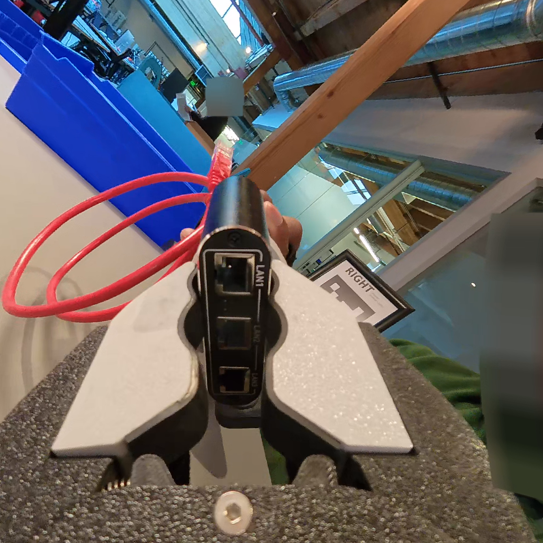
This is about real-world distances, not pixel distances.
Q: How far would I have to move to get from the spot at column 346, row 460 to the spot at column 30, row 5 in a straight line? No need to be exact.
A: 435 centimeters.
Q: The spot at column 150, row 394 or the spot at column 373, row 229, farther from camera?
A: The spot at column 373, row 229.
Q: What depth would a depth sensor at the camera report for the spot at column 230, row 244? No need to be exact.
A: 10 centimeters.
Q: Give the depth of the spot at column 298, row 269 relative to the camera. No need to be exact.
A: 336 centimeters.
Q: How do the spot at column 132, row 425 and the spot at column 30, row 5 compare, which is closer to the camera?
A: The spot at column 132, row 425.
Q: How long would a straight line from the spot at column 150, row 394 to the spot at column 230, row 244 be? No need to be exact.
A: 5 centimeters.
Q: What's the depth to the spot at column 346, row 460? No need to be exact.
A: 6 centimeters.
